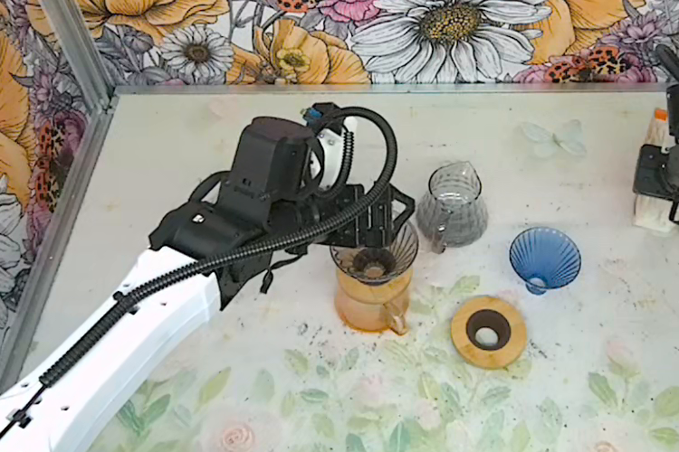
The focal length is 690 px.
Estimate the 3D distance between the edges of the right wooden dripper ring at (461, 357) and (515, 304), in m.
0.108
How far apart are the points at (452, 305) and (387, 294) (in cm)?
13.3
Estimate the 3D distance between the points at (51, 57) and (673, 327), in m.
1.041
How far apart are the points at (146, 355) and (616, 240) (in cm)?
74.8
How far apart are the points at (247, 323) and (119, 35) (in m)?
0.574
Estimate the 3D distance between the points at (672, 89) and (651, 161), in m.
0.121
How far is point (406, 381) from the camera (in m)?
0.903
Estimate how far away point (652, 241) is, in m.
1.040
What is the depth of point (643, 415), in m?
0.875
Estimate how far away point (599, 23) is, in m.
1.175
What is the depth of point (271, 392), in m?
0.889
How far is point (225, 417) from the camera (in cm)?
87.5
